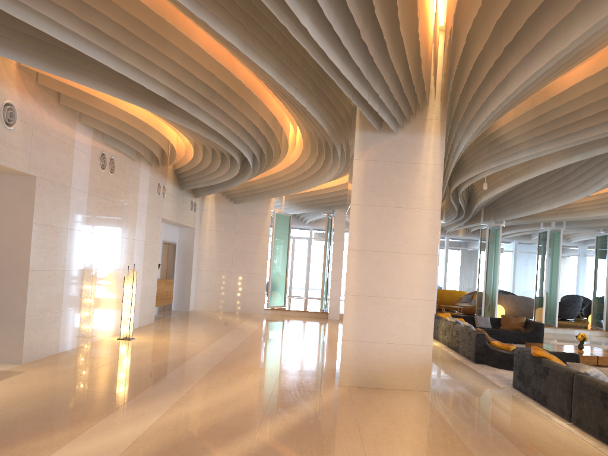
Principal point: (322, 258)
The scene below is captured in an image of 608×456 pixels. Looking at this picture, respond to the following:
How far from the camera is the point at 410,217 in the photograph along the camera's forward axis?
23.8ft

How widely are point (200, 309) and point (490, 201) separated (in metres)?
9.51

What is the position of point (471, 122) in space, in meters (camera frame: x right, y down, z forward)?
(2.02, -1.83, 7.11)

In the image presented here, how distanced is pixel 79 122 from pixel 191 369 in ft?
14.2

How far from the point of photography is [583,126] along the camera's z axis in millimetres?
6709

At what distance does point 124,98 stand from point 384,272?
4018mm

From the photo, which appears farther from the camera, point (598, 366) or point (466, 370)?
point (598, 366)

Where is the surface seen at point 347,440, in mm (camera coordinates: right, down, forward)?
(231, 1699, 4904)

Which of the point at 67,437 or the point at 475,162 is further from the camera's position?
the point at 475,162

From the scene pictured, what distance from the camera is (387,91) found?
20.7 feet

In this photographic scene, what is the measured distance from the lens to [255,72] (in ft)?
20.3

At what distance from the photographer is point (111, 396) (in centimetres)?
591

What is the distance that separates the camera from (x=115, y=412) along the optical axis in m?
5.30

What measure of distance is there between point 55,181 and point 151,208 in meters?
4.43

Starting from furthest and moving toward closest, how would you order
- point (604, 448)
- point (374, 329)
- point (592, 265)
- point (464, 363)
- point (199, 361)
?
point (592, 265) > point (464, 363) > point (199, 361) > point (374, 329) > point (604, 448)

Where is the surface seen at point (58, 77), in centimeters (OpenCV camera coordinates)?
(-360, -247, 719)

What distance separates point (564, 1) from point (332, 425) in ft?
14.0

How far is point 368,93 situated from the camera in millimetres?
5944

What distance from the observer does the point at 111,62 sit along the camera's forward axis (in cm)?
541

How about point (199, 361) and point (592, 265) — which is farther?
point (592, 265)

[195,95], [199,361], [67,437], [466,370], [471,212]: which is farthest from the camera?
[471,212]

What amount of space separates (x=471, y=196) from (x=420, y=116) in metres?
8.46

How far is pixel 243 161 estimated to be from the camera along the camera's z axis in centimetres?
1193
